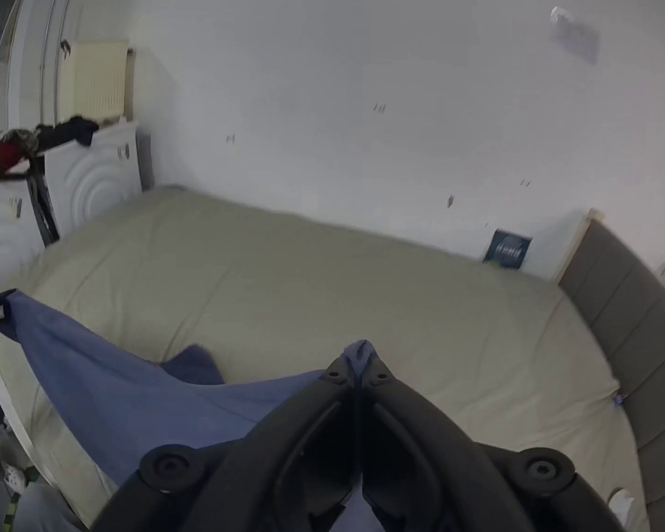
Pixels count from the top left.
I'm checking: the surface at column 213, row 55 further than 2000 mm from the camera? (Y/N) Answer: N
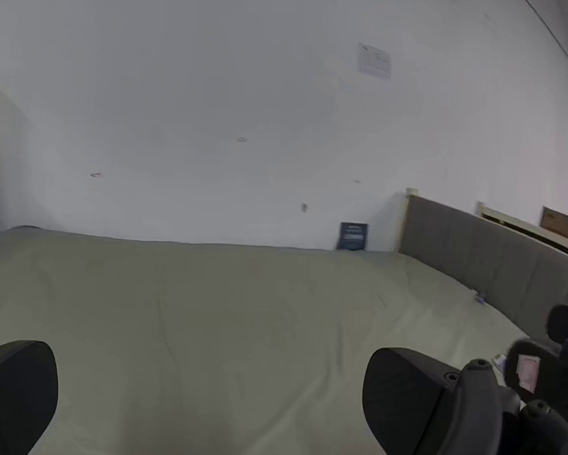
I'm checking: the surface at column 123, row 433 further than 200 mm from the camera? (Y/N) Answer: Y
